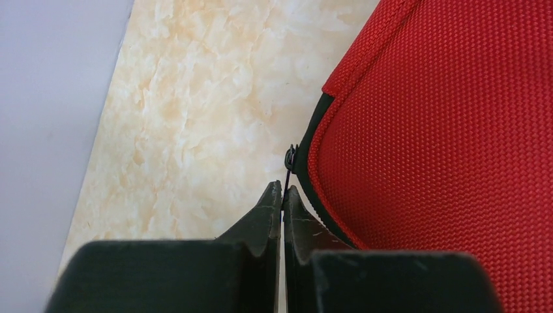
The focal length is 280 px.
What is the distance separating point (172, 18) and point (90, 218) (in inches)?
10.66

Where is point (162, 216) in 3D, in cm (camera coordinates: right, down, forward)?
(-12.7, 6.5, 30.0)

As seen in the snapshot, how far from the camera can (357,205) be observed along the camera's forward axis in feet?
0.367

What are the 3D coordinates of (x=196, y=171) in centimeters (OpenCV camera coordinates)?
(-8.4, 1.5, 28.0)

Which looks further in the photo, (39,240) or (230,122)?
(39,240)

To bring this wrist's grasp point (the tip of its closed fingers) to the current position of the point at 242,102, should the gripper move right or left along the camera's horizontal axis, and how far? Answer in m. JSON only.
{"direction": "left", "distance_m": 0.035}

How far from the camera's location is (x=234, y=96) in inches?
10.27

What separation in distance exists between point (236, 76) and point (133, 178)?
175 mm

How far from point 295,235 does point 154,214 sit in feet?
0.879

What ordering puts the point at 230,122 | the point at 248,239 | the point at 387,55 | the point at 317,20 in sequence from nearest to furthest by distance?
the point at 248,239 < the point at 387,55 < the point at 317,20 < the point at 230,122

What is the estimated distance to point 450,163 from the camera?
95mm

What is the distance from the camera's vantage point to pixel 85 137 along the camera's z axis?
0.352 metres

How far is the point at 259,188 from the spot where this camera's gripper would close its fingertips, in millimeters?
98

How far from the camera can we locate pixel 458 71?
9.2 cm

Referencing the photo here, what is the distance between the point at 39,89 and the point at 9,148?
0.227 feet

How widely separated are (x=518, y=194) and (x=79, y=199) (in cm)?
45.0

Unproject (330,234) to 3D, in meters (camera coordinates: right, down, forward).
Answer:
(0.015, 0.024, 0.086)

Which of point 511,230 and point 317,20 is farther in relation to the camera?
point 317,20

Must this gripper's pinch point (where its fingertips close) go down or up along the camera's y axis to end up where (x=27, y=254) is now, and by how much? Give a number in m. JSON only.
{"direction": "down", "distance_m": 0.104}

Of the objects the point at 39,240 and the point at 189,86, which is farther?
the point at 39,240

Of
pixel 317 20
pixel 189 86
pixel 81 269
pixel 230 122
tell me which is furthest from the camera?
pixel 189 86

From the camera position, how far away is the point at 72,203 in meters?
0.372

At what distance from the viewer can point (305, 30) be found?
0.752 feet

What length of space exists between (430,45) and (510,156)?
1.75 inches

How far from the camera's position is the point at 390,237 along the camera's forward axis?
0.350 ft

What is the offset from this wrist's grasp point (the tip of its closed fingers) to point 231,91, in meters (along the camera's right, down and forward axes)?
(-0.047, -0.080, 0.114)

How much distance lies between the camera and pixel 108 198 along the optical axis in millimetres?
345
